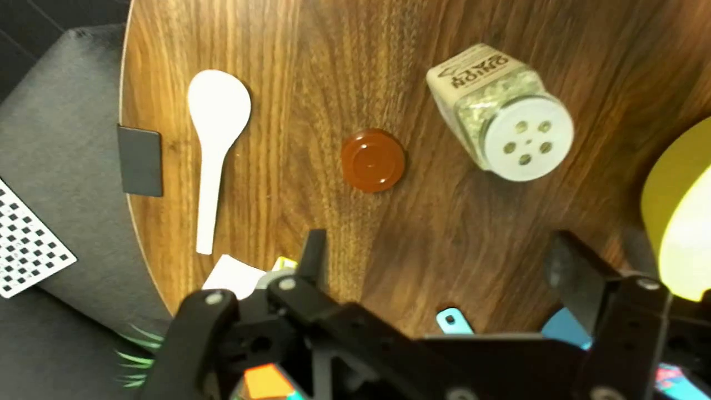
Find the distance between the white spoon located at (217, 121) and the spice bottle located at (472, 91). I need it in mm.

About 162 mm.

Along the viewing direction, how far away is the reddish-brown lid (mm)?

About 281 mm.

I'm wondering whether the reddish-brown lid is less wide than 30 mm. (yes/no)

No.

